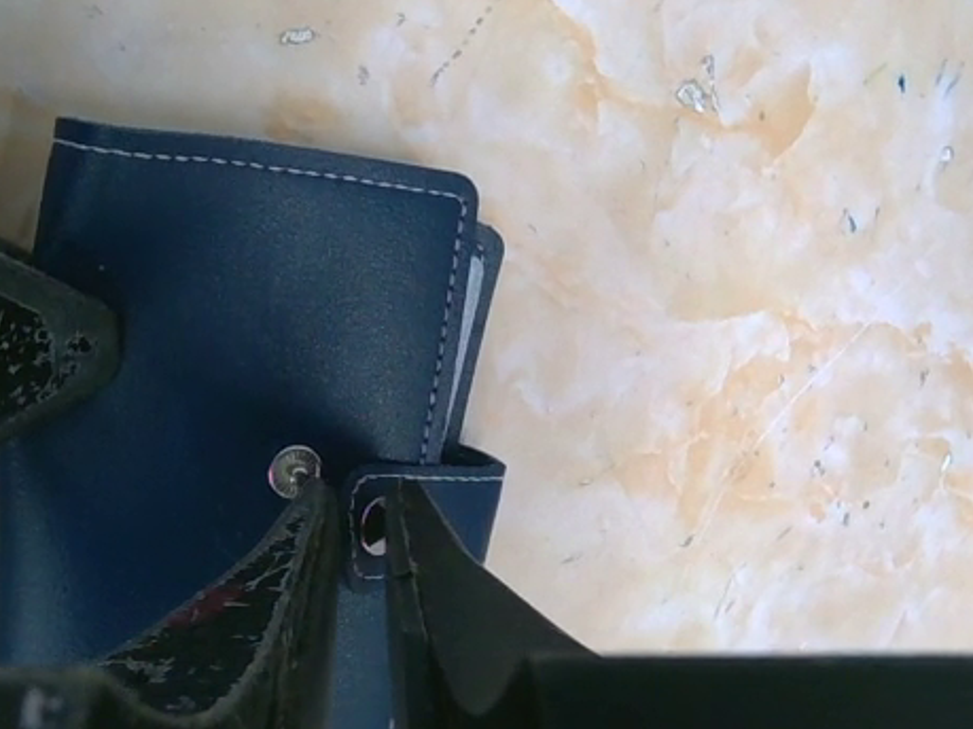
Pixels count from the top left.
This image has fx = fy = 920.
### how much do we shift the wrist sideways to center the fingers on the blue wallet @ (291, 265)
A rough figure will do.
Left: 1 cm

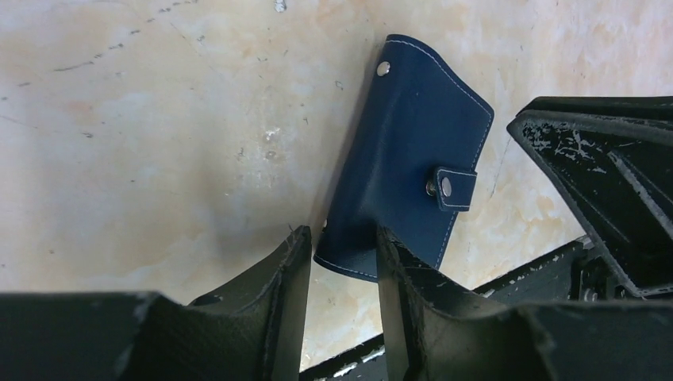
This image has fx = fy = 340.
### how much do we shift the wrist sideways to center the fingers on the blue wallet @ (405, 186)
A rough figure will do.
Right: 3 cm

